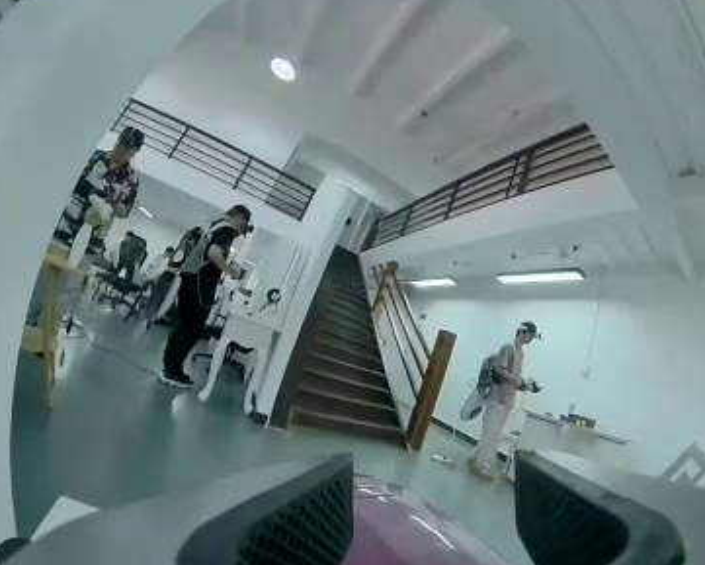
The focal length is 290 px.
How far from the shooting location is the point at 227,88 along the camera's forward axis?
579.4cm

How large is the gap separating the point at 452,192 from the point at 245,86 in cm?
505.7

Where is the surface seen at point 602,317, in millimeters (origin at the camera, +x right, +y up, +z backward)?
(2640, -331, -2393)

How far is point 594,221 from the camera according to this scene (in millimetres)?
1837

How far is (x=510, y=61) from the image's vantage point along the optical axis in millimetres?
4015

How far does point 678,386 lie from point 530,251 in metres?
2.12

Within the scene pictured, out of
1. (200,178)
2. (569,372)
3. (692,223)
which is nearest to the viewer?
(692,223)

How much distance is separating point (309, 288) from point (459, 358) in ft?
9.48

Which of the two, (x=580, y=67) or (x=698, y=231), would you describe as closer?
(x=580, y=67)

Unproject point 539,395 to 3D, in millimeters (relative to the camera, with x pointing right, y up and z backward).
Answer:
(2086, -1292, -2718)

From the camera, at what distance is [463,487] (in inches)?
75.23

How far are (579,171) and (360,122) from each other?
560.5 centimetres

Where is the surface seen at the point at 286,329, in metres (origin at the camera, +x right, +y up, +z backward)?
(-0.537, -0.366, -2.389)

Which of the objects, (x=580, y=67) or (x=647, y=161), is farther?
(x=647, y=161)

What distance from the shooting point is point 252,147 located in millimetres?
6214

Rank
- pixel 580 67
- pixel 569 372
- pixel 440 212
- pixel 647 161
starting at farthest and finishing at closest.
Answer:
pixel 440 212, pixel 569 372, pixel 647 161, pixel 580 67

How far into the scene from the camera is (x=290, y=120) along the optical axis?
642.8cm

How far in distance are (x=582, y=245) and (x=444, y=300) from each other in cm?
293.7

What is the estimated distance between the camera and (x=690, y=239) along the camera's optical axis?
1423mm

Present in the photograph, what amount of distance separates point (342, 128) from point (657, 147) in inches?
257.39

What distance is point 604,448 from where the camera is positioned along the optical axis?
1585 millimetres

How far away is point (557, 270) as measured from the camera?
2.59 metres

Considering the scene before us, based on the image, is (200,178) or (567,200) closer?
(567,200)
